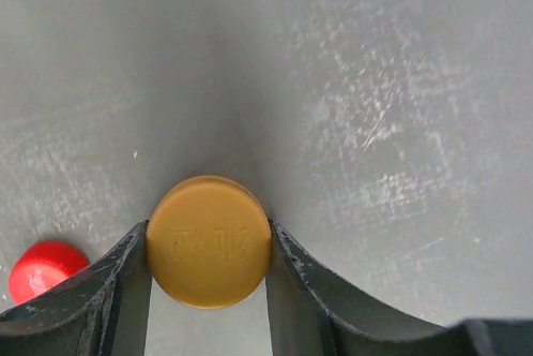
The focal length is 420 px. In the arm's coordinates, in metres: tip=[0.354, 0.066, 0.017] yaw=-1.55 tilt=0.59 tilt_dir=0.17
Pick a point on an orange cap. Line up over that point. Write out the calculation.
Orange cap: at (209, 227)
Going straight down, the gripper lands at: (212, 232)
Error right in the picture ≈ 0.001 m
Error up in the picture ≈ 0.012 m
Picture right, in the arm's axes = (cos(yaw), sin(yaw)) = (cos(-1.55), sin(-1.55)) = (0.021, -1.000)
Picture up, in the arm's axes = (-sin(yaw), cos(yaw)) = (1.000, 0.021)
Move = error right × picture right + error up × picture up = 0.001 × (0.021, -1.000) + 0.012 × (1.000, 0.021) = (0.012, -0.001) m
Target = tip + move = (0.354, 0.066) + (0.012, -0.001) = (0.366, 0.065) m
Distance to move = √(0.012² + (-0.001)²) = 0.012 m
Lined up already (within 0.02 m)? 0.012 < 0.02, so yes
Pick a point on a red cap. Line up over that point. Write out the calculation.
Red cap: at (47, 263)
Going straight down, the gripper lands at: (212, 232)
Error right in the picture ≈ -0.059 m
Error up in the picture ≈ -0.013 m
Picture right, in the arm's axes = (cos(yaw), sin(yaw)) = (cos(-1.55), sin(-1.55)) = (0.021, -1.000)
Picture up, in the arm's axes = (-sin(yaw), cos(yaw)) = (1.000, 0.021)
Move = error right × picture right + error up × picture up = -0.059 × (0.021, -1.000) + (-0.013) × (1.000, 0.021) = (-0.014, 0.059) m
Target = tip + move = (0.354, 0.066) + (-0.014, 0.059) = (0.340, 0.125) m
Distance to move = √((-0.014)² + 0.059²) = 0.061 m
Lined up already (within 0.02 m)? 0.061 ≥ 0.02, so no
